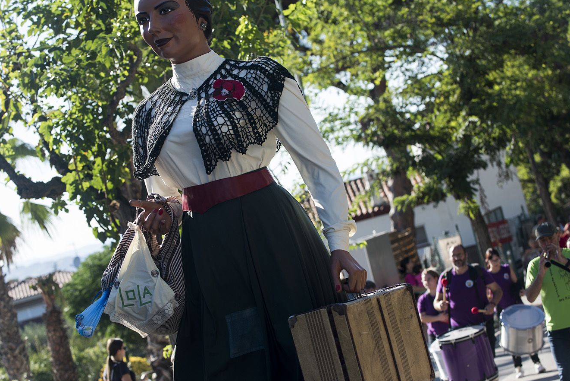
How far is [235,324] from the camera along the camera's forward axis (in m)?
2.65

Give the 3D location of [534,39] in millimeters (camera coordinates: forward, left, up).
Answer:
(15675, -4882, 2949)

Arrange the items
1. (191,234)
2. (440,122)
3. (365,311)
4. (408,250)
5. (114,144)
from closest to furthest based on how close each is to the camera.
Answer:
(365,311) < (191,234) < (114,144) < (440,122) < (408,250)

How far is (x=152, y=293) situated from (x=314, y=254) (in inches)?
22.7

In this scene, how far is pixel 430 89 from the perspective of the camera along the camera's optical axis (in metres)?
16.0

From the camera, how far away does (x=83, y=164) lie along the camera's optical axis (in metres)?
5.80

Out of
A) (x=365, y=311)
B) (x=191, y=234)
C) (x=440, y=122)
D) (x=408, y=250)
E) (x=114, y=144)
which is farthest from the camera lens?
(x=408, y=250)

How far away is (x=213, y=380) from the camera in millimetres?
2589

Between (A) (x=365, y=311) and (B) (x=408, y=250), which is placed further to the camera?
(B) (x=408, y=250)

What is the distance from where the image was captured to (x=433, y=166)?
1582cm

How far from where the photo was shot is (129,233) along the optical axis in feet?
9.82

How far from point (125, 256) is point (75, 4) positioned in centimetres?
318

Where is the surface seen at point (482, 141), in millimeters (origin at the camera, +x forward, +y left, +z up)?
(15994, -3959, 971)

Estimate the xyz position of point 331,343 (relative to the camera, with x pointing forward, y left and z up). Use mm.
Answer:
(2337, -137, -451)

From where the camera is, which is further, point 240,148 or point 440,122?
point 440,122

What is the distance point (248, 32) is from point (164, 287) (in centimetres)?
375

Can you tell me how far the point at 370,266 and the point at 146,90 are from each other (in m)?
9.52

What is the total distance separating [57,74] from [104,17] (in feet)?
1.81

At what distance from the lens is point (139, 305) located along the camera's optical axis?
271 centimetres

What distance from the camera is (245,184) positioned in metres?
2.82

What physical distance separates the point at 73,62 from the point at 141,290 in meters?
3.30

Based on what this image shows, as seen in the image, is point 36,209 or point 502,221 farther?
point 502,221

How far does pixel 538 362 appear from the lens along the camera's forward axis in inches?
434
